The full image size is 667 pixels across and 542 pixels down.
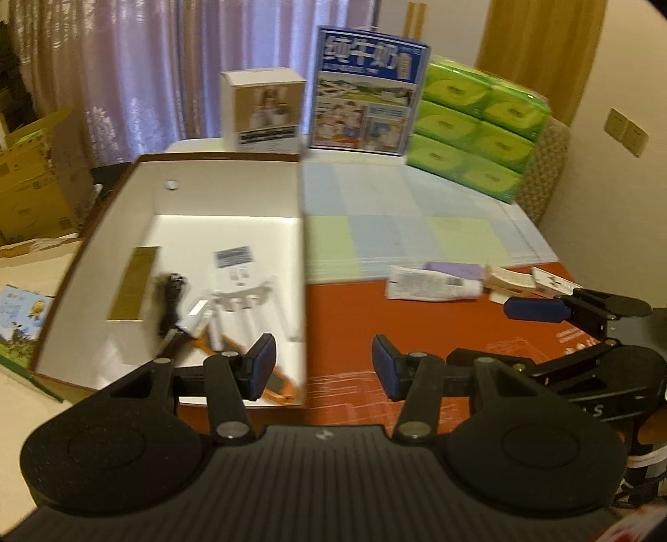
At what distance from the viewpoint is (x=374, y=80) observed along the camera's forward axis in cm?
55.4

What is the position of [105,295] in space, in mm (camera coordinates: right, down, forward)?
(-270, 38, 313)

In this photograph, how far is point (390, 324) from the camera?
0.39 metres

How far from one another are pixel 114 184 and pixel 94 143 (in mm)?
354

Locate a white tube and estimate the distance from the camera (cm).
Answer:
[429,284], 41.3 cm

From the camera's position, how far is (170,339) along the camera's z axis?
30.1cm

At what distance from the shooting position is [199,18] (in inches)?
36.74

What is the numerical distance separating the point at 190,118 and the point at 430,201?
1.24 meters

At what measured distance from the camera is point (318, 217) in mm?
512

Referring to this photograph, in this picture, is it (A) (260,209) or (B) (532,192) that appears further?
(B) (532,192)

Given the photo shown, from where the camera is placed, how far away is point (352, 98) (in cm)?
58.4

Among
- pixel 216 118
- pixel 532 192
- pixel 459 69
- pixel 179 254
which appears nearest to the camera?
pixel 179 254

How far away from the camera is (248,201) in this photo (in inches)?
18.36

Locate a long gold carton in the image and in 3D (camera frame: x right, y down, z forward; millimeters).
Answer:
[134,284], at (-199, 20, 282)

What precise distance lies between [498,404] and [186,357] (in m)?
0.33

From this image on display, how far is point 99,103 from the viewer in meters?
1.11

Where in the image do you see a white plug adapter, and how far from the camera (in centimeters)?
(234, 267), 37.2 centimeters

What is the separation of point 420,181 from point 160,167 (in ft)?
1.65

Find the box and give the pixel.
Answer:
(302, 267)

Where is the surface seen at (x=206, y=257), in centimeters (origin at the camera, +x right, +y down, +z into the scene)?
(-16.9, -1.2, 42.2)

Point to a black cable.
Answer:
[169, 300]

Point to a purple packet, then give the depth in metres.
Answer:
(454, 269), 0.432 metres

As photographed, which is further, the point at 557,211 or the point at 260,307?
the point at 557,211
